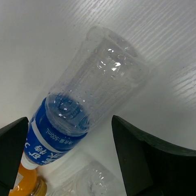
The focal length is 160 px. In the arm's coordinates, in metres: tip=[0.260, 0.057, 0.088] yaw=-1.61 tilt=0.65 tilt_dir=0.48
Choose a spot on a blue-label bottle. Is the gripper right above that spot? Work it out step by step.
Blue-label bottle: pixel (107, 69)
Going straight down, the gripper lands at: (89, 99)
Error right in the image ≈ 0.020 m
Error up in the image ≈ 0.039 m
Image right, in the arm's axes = (cos(yaw), sin(yaw)) = (cos(-1.61), sin(-1.61)) = (-0.039, -0.999)
Image up, in the arm's axes = (-sin(yaw), cos(yaw)) = (0.999, -0.039)
Move = error right × image right + error up × image up = 0.020 × (-0.039, -0.999) + 0.039 × (0.999, -0.039) = (0.038, -0.022) m
Goal = tip + move = (0.260, 0.057) + (0.038, -0.022) = (0.298, 0.035) m
Distance to move = √(0.038² + (-0.022)²) = 0.044 m
Lined up (within 0.02 m)? 0.044 ≥ 0.02, so no
